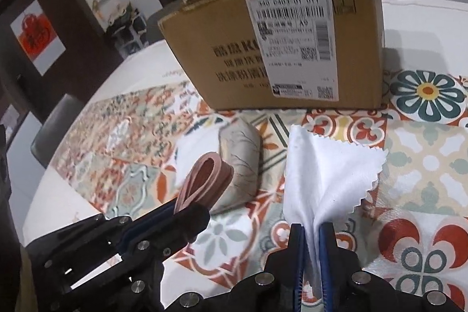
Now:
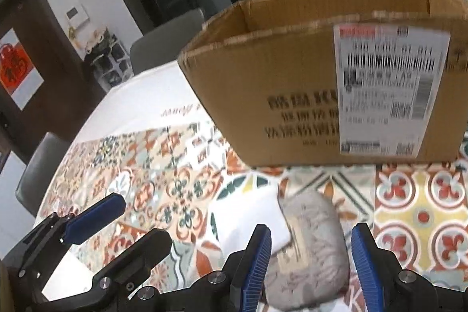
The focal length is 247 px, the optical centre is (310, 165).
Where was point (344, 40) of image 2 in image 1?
[252, 0]
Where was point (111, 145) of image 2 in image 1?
[119, 101]
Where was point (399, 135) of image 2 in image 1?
[315, 78]
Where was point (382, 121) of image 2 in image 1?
[296, 64]
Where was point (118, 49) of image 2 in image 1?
[140, 22]
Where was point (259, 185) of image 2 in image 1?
[216, 123]
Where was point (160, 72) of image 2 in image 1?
hidden
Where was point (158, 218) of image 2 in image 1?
[141, 151]
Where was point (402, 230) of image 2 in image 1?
hidden
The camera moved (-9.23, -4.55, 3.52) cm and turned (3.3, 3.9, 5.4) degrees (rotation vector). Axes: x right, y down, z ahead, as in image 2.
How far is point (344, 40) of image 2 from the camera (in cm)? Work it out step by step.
Match in image 1: (252, 0)
Lens distortion: too large to triangulate
Depth by eye ≈ 13.5 cm
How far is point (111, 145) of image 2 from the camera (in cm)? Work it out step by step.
Match in image 1: (119, 101)
Lens distortion: too large to triangulate
Depth by eye ≈ 42.8 cm
